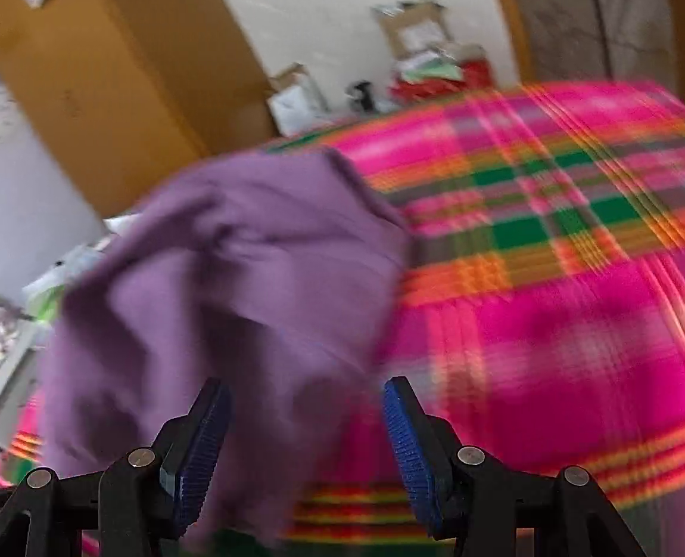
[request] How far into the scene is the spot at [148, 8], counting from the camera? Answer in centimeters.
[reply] It's about 79 cm away.
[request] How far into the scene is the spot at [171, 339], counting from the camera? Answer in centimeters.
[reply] It's about 14 cm away.
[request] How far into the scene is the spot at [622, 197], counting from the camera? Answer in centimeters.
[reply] It's about 20 cm away.
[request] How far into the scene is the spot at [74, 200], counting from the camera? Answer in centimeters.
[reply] It's about 134 cm away.
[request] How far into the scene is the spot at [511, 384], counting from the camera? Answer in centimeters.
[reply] It's about 16 cm away.
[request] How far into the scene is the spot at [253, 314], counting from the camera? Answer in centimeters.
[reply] It's about 17 cm away.
